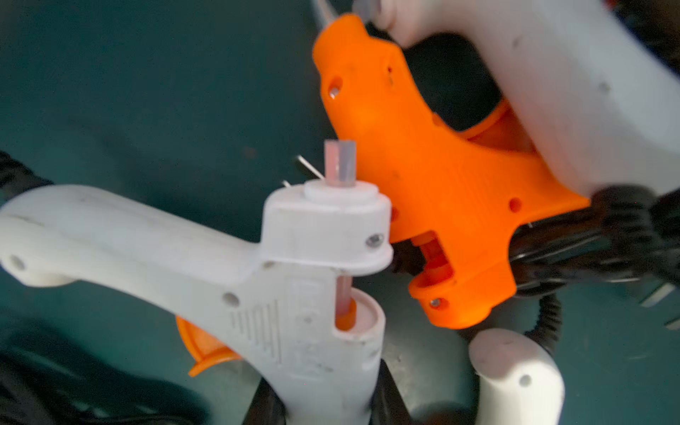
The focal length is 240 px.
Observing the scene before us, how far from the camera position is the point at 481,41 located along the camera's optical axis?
6.4cm

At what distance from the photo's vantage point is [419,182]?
0.226 feet

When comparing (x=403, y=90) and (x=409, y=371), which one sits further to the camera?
(x=409, y=371)

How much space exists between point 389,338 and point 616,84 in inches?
3.91

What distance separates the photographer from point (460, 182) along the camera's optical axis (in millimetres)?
69

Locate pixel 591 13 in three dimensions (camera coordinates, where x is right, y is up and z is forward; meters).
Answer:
(0.055, 0.043, 0.051)

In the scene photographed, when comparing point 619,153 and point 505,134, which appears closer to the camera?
point 619,153

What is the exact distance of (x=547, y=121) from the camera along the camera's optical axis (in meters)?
0.06

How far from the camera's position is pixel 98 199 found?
0.209ft

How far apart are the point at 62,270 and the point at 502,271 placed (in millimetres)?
121

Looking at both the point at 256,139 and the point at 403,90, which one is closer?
the point at 403,90

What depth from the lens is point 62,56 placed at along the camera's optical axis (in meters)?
0.09

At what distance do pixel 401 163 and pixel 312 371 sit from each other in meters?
0.06

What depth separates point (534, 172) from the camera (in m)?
0.07

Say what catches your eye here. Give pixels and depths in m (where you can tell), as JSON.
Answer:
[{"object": "white glue gun", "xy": [220, 264]}, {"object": "orange glue gun", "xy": [424, 176], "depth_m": 0.069}]

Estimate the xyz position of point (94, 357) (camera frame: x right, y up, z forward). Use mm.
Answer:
(-103, -51, 101)

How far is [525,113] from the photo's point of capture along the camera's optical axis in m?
0.06
